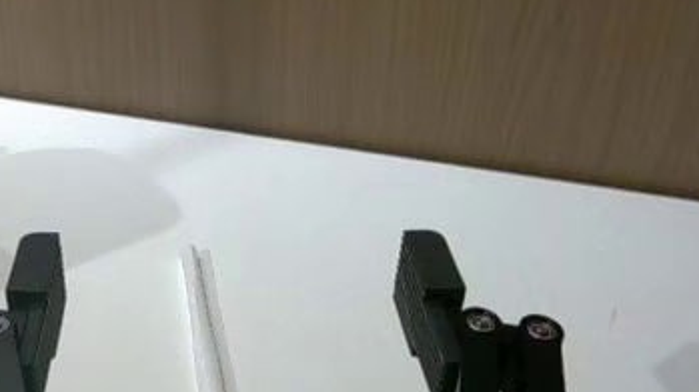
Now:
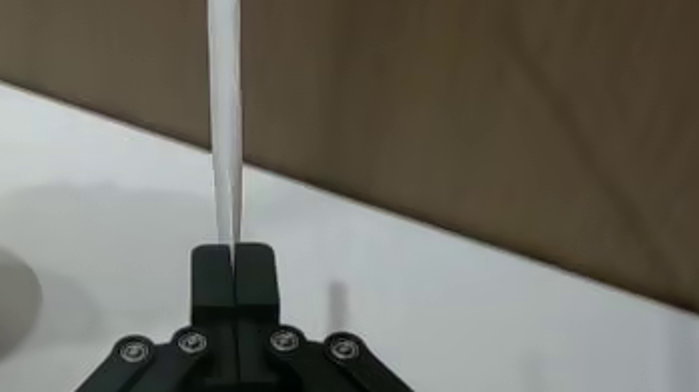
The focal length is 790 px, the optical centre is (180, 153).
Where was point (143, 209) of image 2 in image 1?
[39, 167]
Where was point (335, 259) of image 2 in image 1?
[235, 185]
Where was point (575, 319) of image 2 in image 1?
[463, 203]
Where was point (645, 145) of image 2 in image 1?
[498, 26]
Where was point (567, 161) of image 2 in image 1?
[433, 55]
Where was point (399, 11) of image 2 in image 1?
out of view
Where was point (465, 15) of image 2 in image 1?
out of view
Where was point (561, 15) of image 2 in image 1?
out of view
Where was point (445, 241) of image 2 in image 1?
[335, 156]
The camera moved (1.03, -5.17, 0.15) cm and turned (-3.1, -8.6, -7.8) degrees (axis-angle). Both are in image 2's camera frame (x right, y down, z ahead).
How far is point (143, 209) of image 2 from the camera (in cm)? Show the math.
Match in image 1: (39, 167)
Lens distortion: small
Without the rotation = (39, 167) rotated by (3.1, 8.6, 7.8) degrees = (161, 113)
Disparity in y = 113 − 209 = -96 px
Pixels from centre = 113 − 153 = -40 px
Depth = (focal length × move down − pixels from centre × move ahead) / disparity = (790 × (-5.17) − (-40) × 0.15) / (-96) = (-4084.3 − (-6)) / (-96) = -4078.3 / (-96) = 42.5 cm
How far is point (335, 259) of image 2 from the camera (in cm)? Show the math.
Match in image 1: (235, 185)
Lens distortion: small
Without the rotation = (235, 185) rotated by (3.1, 8.6, 7.8) degrees = (354, 158)
Disparity in y = 158 − 259 = -101 px
Pixels from centre = 158 − 153 = 5 px
Depth = (focal length × move down − pixels from centre × move ahead) / disparity = (790 × (-5.17) − 5 × 0.15) / (-101) = (-4084.3 − 0.75) / (-101) = -4085.05 / (-101) = 40.4 cm
